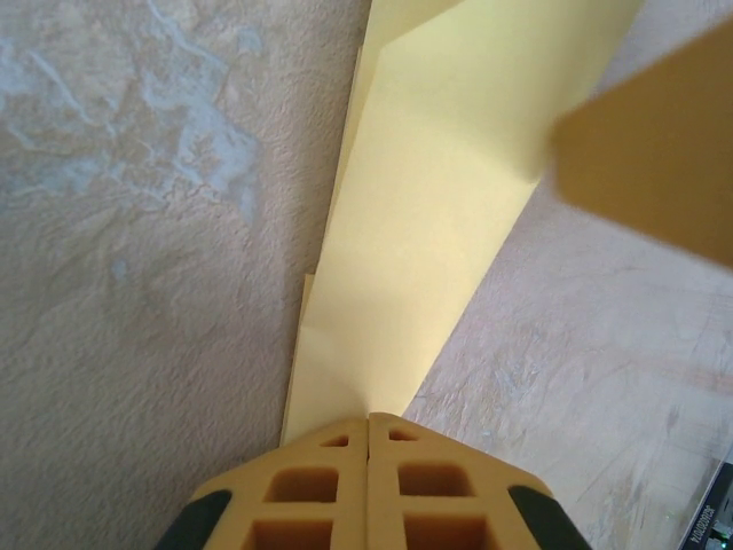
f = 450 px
farther from camera: the surface at (408, 185) or the mottled beige desk @ (139, 228)?
The surface at (408, 185)
Relative to the camera, is the surface at (352, 334) nearer than the surface at (126, 245)?
No
What's the depth to the surface at (369, 490) in cm? Roughly is fine.
6 cm
What's the distance to the surface at (418, 460) from the camera position in cm? Roughly is fine.
7 cm
Does the surface at (147, 419) sit beyond the 10 cm mark from the camera?
No
depth of the surface at (381, 220)
(in cm) Roughly is fine.
9 cm
